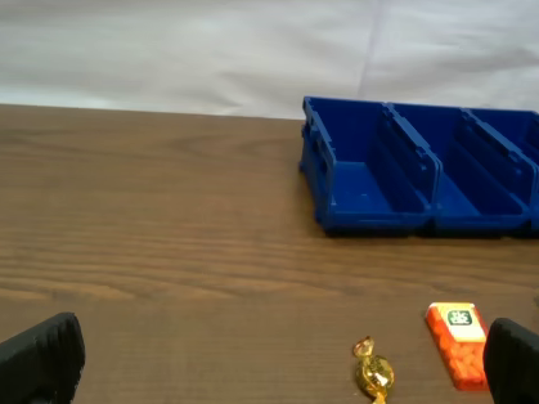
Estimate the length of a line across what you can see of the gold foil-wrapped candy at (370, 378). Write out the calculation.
Real size ≈ 2.3 cm
Edges: (358, 382), (392, 372)
Size in pixels = √((392 - 358)² + (382 - 372)²) = 35 px
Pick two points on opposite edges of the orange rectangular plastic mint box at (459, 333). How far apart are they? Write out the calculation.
Real size ≈ 6.3 cm
Edges: (446, 303), (484, 389)
Size in pixels = √((484 - 446)² + (389 - 303)²) = 94 px
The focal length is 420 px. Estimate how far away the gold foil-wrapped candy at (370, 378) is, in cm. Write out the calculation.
Distance from the camera = focal length × real size / size in pixels = 420 × 2.3 / 35 = 27.6 cm
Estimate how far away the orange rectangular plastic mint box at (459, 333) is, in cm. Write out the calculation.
Distance from the camera = focal length × real size / size in pixels = 420 × 6.3 / 94 = 28.1 cm
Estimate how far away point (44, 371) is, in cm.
8.7
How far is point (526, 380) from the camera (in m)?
0.074
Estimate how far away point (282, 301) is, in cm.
32.4
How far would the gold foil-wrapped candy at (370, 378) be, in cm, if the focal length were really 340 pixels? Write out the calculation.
Distance from the camera = focal length × real size / size in pixels = 340 × 2.3 / 35 = 22.3 cm
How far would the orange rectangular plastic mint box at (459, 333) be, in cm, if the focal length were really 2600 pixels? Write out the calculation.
Distance from the camera = focal length × real size / size in pixels = 2600 × 6.3 / 94 = 174.3 cm
